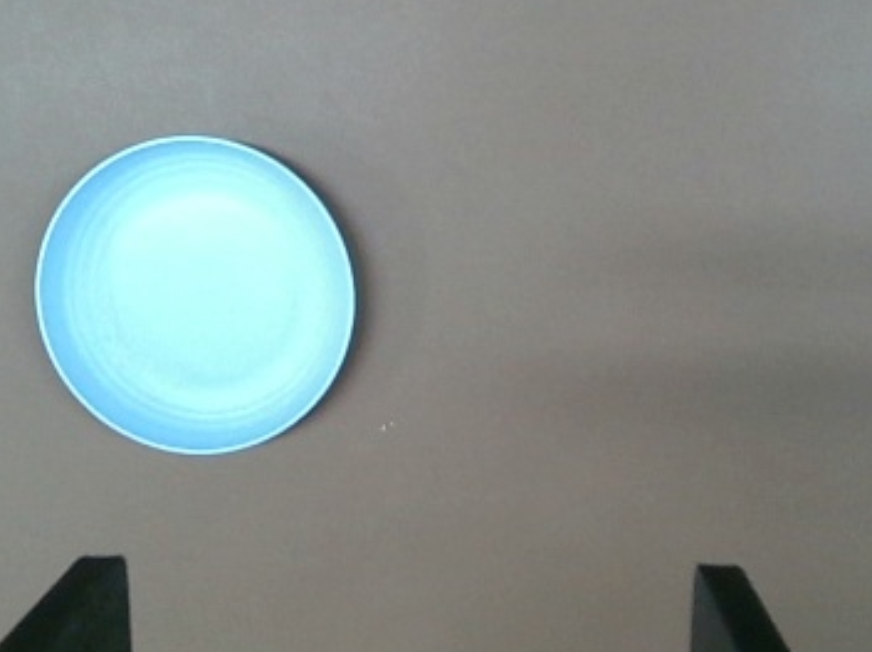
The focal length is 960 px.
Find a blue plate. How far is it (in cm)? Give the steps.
Pixel: (193, 270)
Edges: (38, 295), (354, 295)
Apparent span = 354 − 38 = 316 px
Real span ≈ 19.6 cm
Distance = focal length × real span ÷ apparent span = 960 × 19.6 ÷ 316 = 59.5 cm
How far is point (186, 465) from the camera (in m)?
0.622
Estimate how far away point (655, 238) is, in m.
0.602
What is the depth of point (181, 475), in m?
0.623
